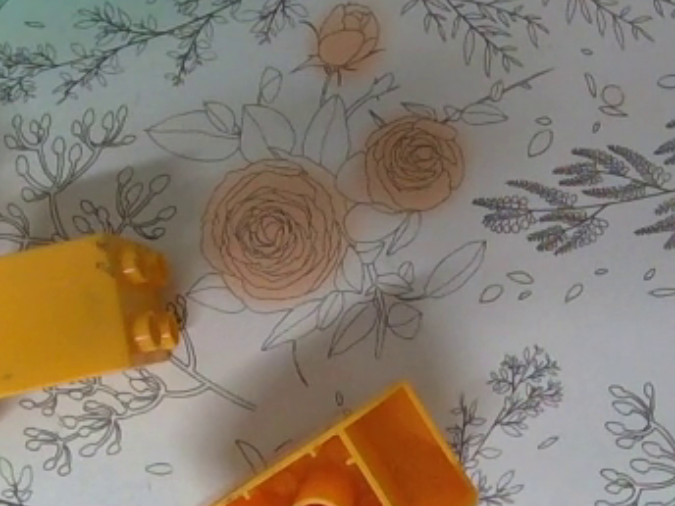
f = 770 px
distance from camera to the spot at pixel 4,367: 17.5 cm
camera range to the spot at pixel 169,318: 19.6 cm
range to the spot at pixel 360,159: 20.6 cm
